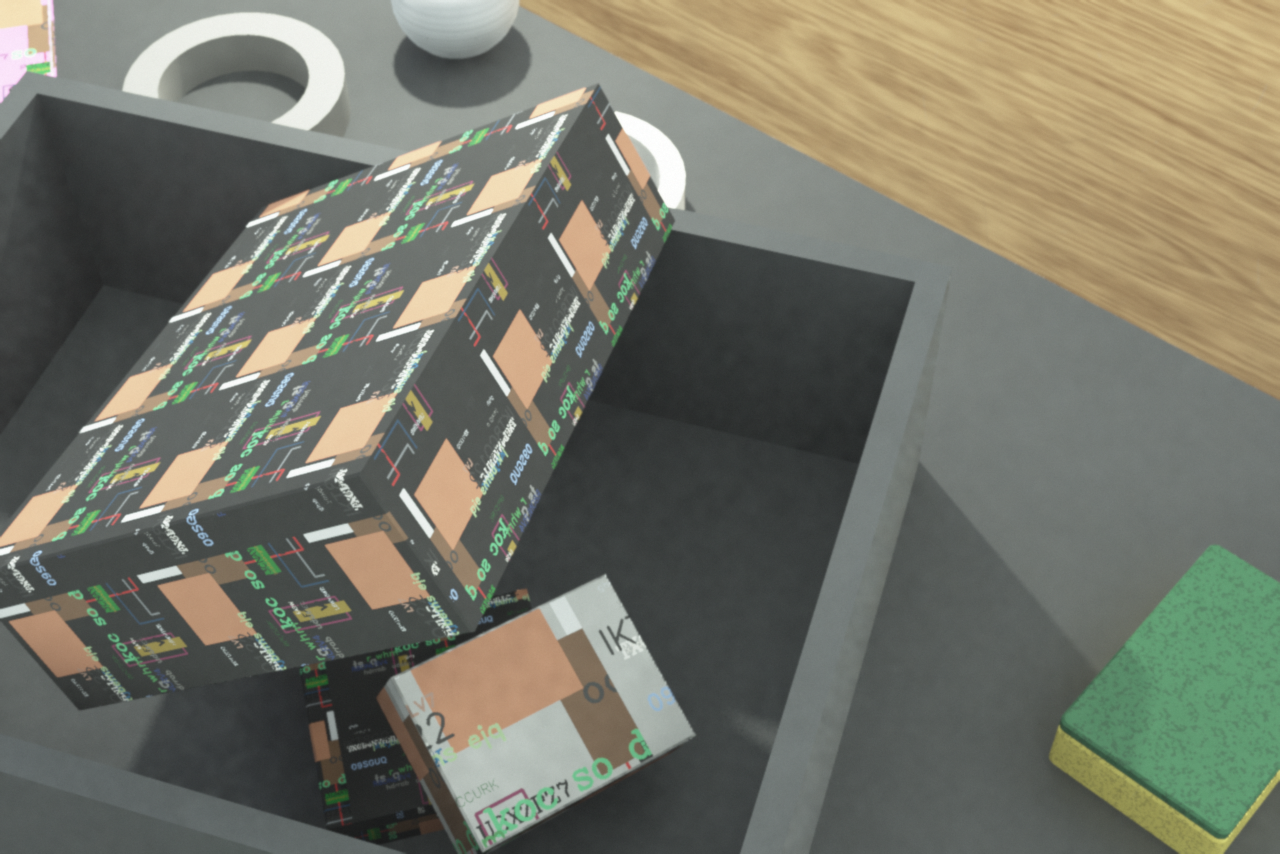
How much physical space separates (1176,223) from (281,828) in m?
0.874

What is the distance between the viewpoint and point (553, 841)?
67.8 cm

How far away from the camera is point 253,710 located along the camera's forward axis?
0.715 meters

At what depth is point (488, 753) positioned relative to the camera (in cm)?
63.5

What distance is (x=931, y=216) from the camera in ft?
4.587

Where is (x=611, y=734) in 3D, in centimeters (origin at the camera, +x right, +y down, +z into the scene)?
(-1.0, 11.0, 65.2)

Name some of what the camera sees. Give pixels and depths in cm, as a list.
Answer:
- box (341, 416): 54.6 cm

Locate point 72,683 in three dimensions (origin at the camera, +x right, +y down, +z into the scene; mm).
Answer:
(-189, 86, 610)

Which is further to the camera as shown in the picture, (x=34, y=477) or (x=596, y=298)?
(x=34, y=477)

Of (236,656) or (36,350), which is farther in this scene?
(36,350)

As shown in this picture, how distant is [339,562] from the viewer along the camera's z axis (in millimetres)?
534

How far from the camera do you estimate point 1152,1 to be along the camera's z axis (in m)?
1.141

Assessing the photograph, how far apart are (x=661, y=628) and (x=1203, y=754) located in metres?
0.212

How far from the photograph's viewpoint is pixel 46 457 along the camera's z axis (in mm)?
796

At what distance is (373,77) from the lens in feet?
3.144

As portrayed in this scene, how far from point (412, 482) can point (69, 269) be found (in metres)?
0.368

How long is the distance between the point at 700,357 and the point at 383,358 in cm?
22.7

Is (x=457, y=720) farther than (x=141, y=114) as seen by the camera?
No
